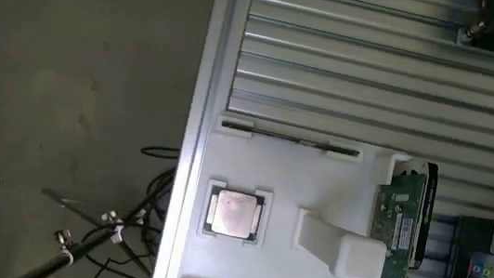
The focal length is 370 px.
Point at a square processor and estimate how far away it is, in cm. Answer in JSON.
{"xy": [234, 214], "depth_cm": 35.4}
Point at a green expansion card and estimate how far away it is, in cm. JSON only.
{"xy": [398, 198], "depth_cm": 32.4}
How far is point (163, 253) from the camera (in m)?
0.375
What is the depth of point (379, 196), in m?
0.357
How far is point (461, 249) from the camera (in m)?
0.362
